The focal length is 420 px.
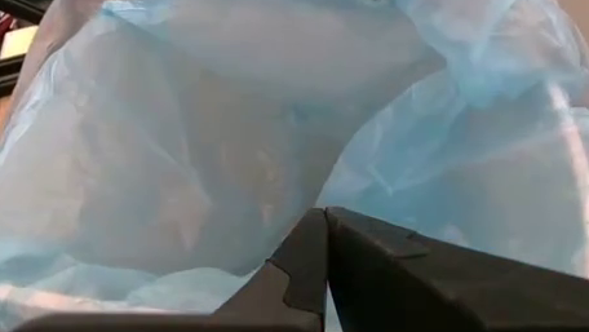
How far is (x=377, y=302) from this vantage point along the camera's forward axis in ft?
0.203

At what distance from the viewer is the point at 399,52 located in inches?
7.72

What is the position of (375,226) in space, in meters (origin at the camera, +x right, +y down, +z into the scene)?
(0.017, 0.012, 0.087)

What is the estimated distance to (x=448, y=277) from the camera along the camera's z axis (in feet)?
0.184

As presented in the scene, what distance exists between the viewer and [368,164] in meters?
0.197

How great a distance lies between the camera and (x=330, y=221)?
96 millimetres

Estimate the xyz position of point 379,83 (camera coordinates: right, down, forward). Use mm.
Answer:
(41, -41, 206)

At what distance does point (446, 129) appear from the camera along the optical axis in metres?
0.187

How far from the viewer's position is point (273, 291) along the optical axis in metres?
0.065

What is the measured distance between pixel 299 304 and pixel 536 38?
0.158 m

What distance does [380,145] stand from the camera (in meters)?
0.196

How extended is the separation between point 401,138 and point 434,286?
5.68 inches

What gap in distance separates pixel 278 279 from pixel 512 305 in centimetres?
3.5

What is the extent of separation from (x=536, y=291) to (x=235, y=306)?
38 mm

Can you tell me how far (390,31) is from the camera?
7.53 inches

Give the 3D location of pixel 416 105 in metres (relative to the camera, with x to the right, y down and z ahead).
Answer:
(0.055, -0.027, 0.188)

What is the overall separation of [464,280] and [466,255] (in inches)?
0.46
